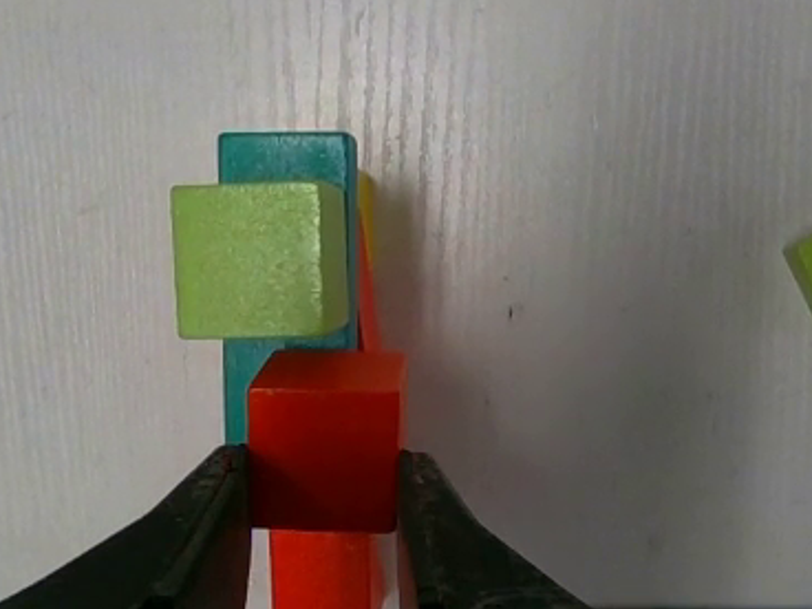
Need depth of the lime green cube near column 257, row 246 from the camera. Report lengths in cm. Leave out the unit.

14.0

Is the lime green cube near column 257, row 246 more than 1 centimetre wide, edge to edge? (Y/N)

Y

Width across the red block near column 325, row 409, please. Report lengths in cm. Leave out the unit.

2.5

